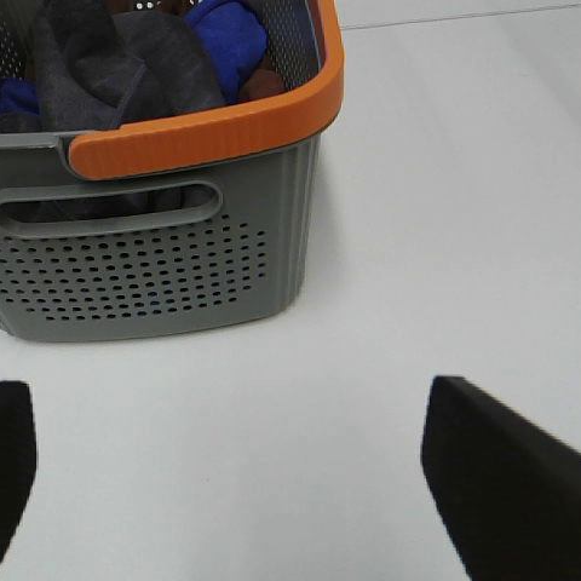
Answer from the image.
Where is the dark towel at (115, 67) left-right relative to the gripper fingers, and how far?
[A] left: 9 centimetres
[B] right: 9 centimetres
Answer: A
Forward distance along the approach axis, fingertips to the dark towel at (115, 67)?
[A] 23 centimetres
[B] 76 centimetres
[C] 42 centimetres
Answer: C
